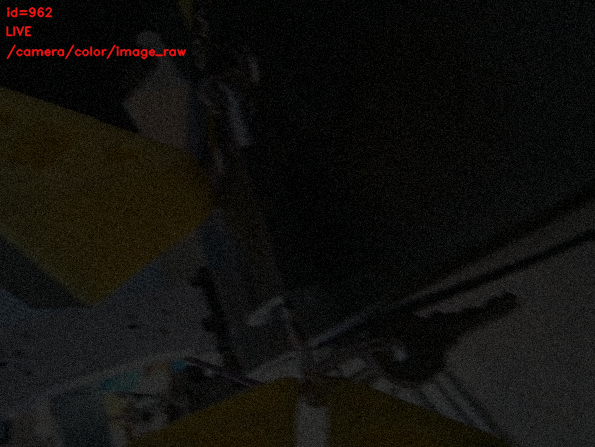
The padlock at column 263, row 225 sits 8.3 centimetres from the camera.
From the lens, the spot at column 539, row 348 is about 26.5 centimetres away.
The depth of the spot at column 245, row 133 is 9.3 centimetres.
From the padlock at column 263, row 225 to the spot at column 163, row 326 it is 36.3 centimetres.
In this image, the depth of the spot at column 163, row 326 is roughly 41.5 centimetres.
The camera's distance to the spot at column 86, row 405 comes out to 97.4 centimetres.
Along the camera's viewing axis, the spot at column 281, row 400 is 7.8 centimetres out.
